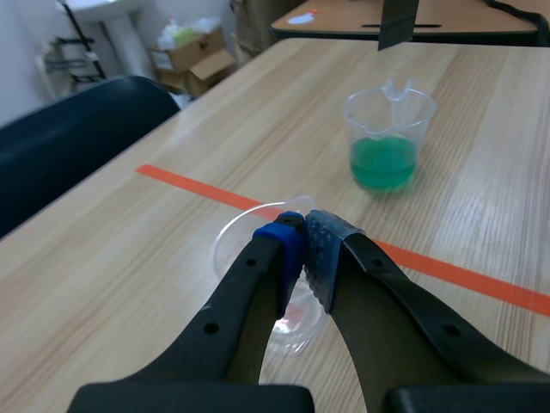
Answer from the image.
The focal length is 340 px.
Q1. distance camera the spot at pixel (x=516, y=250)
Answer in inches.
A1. 11.8 inches, roughly.

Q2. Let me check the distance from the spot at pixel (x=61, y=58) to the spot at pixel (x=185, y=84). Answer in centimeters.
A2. roughly 77.5 centimeters

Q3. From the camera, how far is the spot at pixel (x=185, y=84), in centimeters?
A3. Somewhere near 243.3 centimeters.

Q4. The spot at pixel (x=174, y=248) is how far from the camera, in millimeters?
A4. Roughly 374 millimeters from the viewpoint.

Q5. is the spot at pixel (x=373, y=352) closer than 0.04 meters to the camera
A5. Nope

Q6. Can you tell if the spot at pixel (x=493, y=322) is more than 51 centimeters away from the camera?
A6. Nope

